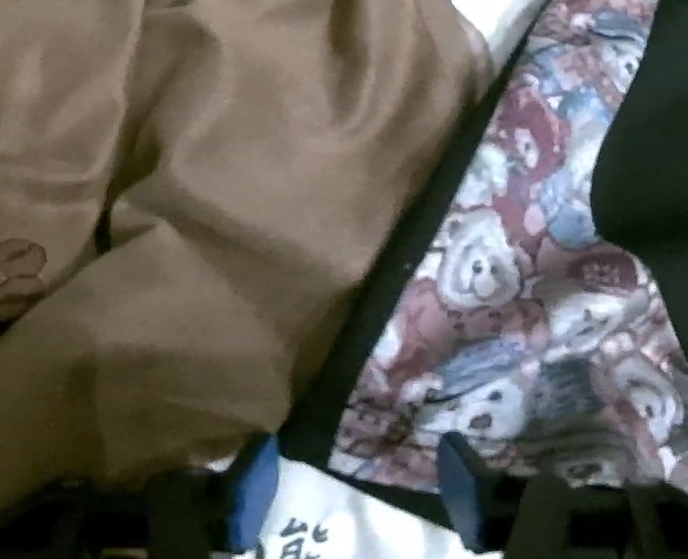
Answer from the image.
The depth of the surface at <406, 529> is 172 mm.
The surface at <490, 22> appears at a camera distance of 232 mm.
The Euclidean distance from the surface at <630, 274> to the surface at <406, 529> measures 124 mm.
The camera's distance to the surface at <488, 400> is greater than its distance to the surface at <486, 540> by 83 mm.
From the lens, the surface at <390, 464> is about 170 mm away.
